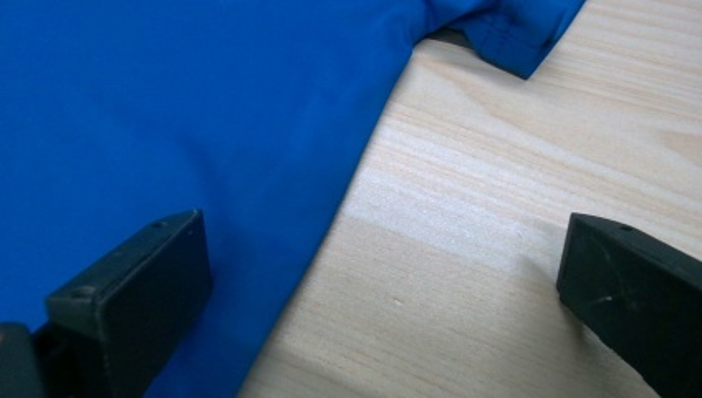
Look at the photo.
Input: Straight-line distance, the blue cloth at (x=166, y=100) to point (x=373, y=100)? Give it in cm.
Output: 7.3
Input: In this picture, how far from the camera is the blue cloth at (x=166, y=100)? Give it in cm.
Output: 12.7
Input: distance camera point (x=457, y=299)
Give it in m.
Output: 0.097
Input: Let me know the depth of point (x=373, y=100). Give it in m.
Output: 0.125
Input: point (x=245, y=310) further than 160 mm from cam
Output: No.
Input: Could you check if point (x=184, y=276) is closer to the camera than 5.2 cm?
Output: No.
